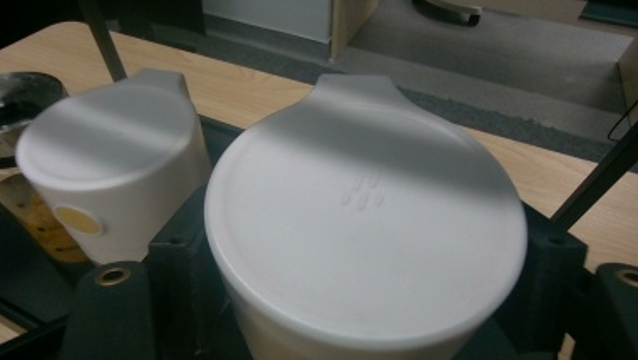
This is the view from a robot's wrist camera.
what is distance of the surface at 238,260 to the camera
approx. 6 cm
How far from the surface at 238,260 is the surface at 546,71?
approx. 202 cm
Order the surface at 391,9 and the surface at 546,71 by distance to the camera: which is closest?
the surface at 546,71
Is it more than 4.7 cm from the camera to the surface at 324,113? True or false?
true
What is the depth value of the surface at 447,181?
approx. 7 cm
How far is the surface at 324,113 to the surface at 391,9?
approx. 226 cm
